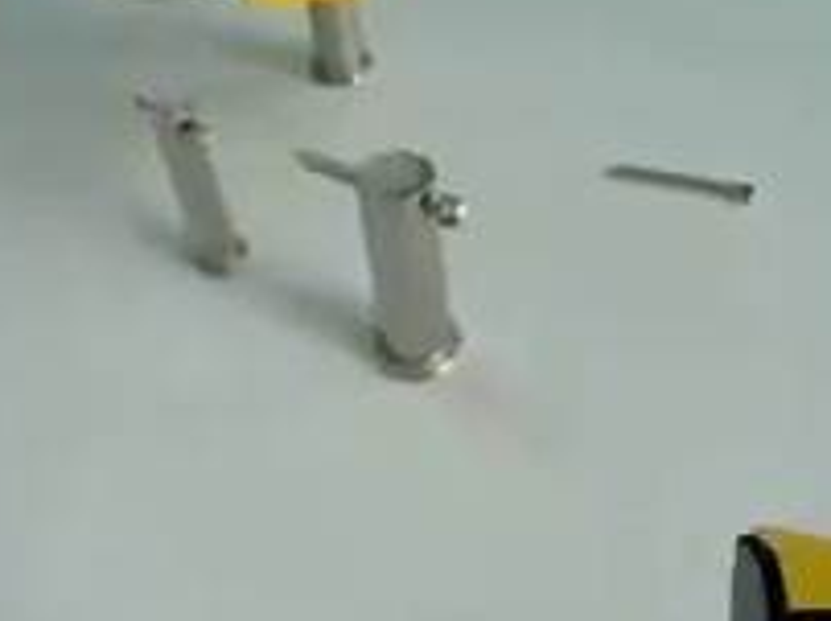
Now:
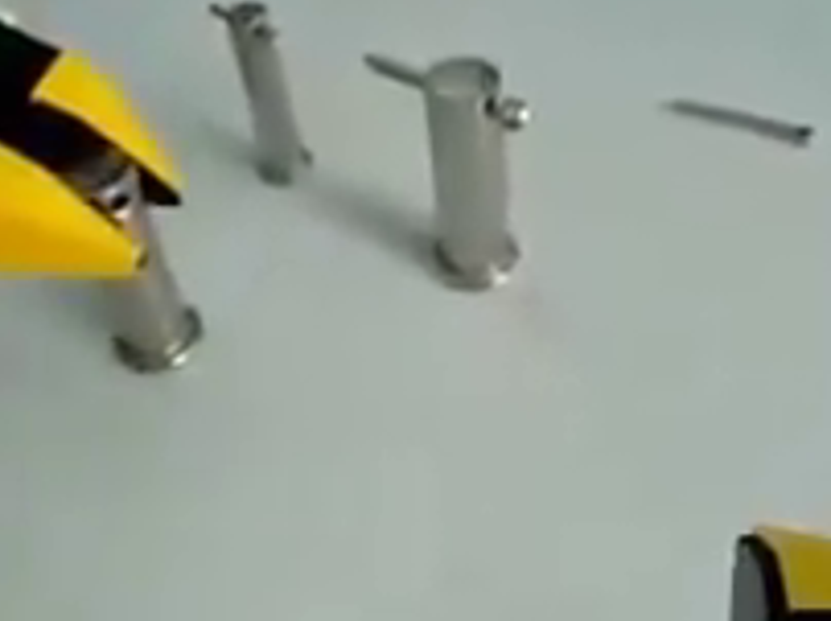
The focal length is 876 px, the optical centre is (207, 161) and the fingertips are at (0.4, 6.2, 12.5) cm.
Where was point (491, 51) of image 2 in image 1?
[423, 143]
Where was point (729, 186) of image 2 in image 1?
[672, 249]
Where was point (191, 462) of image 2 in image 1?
[144, 560]
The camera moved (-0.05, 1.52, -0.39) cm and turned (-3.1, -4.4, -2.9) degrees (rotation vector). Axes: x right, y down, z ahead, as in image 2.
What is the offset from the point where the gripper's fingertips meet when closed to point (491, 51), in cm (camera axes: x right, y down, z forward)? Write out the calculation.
In image 1: (423, 143)
Lens distortion: too large to triangulate
Depth by eye ≈ 32.6 cm
Right of the camera ≈ 11.0 cm
Down from the camera ≈ -4.3 cm
Offset = (right, down, depth) - fingertips = (11.0, -4.3, 32.6) - (0.4, 6.2, 12.5) = (10.6, -10.5, 20.1) cm
If I closed now, would that point be between the fingertips? no
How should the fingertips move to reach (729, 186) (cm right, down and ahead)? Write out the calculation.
In image 1: (672, 249)
Lens distortion: too large to triangulate
Depth by eye ≈ 23.7 cm
Right of the camera ≈ 16.2 cm
Down from the camera ≈ 0.8 cm
Offset = (right, down, depth) - fingertips = (16.2, 0.8, 23.7) - (0.4, 6.2, 12.5) = (15.8, -5.4, 11.2) cm
If I closed now, would that point be between the fingertips? no
